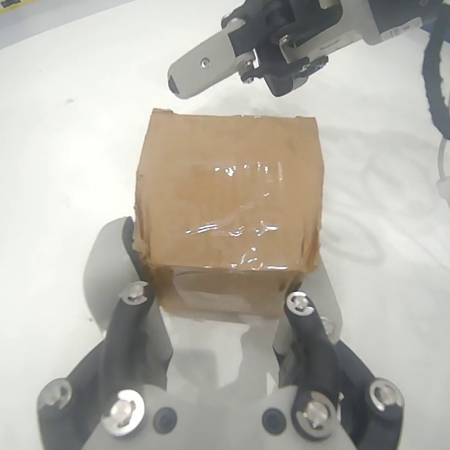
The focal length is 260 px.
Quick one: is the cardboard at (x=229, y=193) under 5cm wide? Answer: no
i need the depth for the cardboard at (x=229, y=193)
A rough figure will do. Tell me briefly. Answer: Measured from the camera, the cardboard at (x=229, y=193) is 0.10m away.
